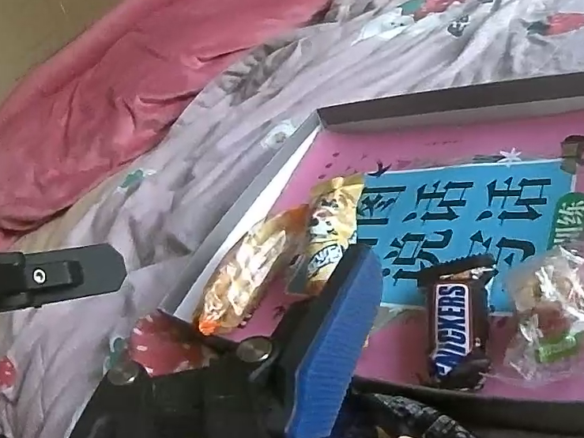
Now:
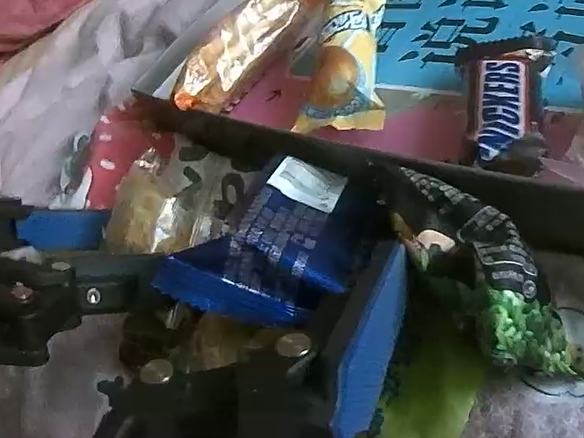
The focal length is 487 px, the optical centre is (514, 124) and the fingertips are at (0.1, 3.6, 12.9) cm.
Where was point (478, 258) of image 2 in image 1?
out of view
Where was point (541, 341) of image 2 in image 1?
out of view
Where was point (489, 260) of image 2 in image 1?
out of view
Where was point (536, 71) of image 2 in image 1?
[481, 287]
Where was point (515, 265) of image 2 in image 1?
out of view
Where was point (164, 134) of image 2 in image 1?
[193, 345]
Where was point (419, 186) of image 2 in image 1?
[390, 407]
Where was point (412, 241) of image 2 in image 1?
out of view
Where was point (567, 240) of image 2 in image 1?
[512, 422]
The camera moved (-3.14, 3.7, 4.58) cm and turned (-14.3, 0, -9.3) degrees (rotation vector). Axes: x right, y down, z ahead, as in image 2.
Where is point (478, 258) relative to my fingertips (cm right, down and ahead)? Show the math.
Match in image 1: out of view, so can't triangulate
Depth ≈ 11.1 cm
Right of the camera = (x − centre x) × depth ÷ focal length = (478 − 514) × 11.1 ÷ 487 = -0.8 cm
Down from the camera = (y − centre y) × depth ÷ focal length = (258 − 124) × 11.1 ÷ 487 = 3.1 cm
From the fingertips = (right, down, depth) − fingertips = (-0.8, 3.1, 11.1) − (0.1, 3.6, 12.9) = (-0.9, -0.5, -1.8) cm
Is that point where the fingertips would close? yes
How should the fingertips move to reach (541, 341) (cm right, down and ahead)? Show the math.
Match in image 1: out of view, so can't triangulate
Depth ≈ 11.2 cm
Right of the camera ≈ 0.7 cm
Down from the camera ≈ 5.4 cm
From the fingertips = (right, down, depth) − fingertips = (0.7, 5.4, 11.2) − (0.1, 3.6, 12.9) = (0.6, 1.8, -1.7) cm
Is that point where the fingertips would close? maybe
